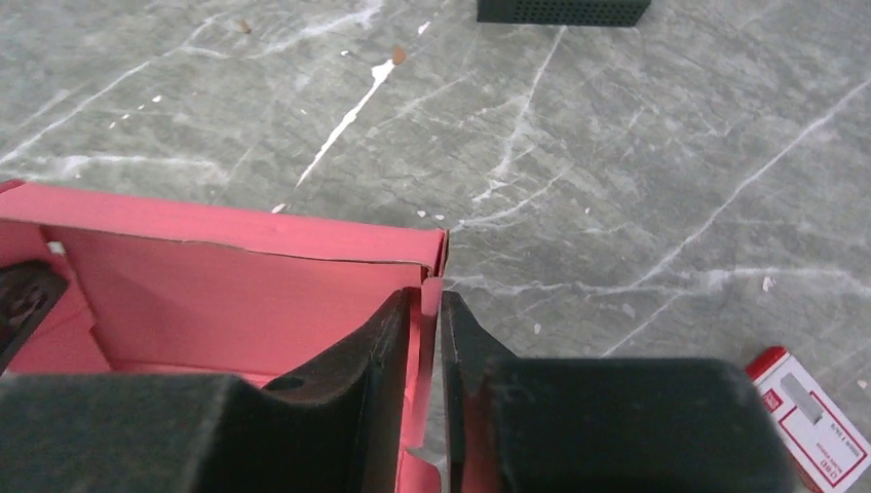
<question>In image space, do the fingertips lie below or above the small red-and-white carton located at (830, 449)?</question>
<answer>Above.</answer>
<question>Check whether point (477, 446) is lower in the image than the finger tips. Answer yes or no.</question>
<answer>Yes.</answer>
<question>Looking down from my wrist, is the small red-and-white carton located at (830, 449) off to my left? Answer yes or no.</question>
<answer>No.</answer>
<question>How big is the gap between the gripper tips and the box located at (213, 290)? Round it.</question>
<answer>Around 7 cm.</answer>
